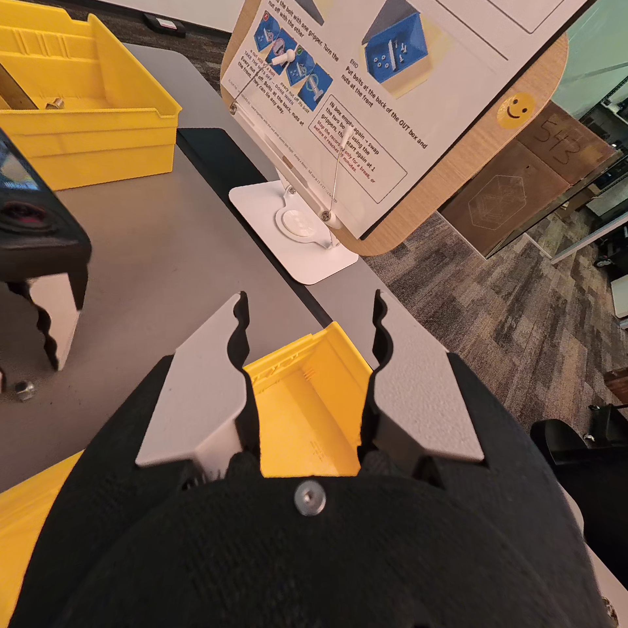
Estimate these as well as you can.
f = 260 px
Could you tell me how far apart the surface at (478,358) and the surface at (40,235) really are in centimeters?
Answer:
Close to 193.3 centimeters.
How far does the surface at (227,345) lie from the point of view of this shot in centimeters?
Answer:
Approximately 9.4 centimeters.
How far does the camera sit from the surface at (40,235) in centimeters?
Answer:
The surface at (40,235) sits about 12.4 centimeters away.
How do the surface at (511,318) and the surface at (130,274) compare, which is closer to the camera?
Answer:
The surface at (130,274) is closer.
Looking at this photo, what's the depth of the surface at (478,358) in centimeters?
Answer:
The depth is 164.3 centimeters.
